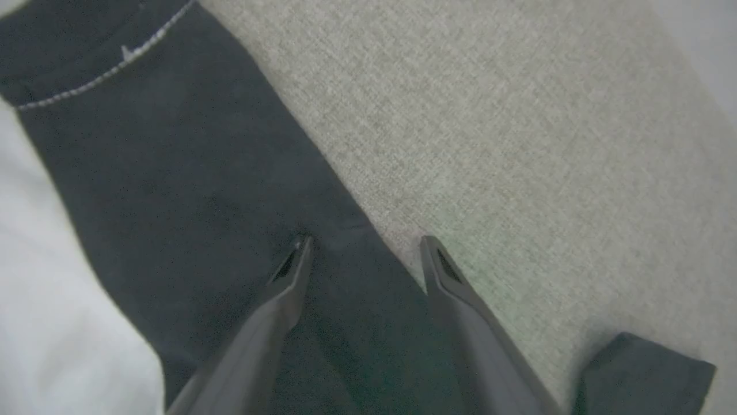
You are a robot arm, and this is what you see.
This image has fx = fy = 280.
The range from the camera to the surface at (335, 297) is 3.8in.
The z-distance from the camera to the surface at (551, 224) is 4.6in.
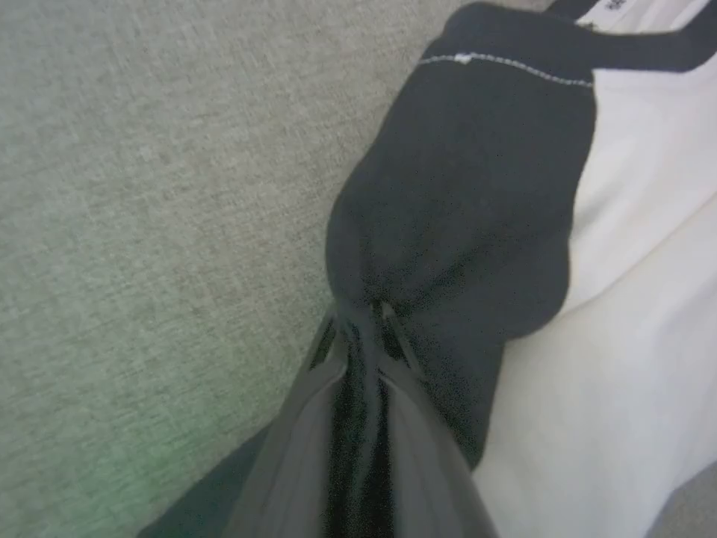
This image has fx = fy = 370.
The range from the camera to the gripped sleeve at (449, 194) is 4.0in.
The z-distance from the camera to the surface at (561, 180) is 4.3in.
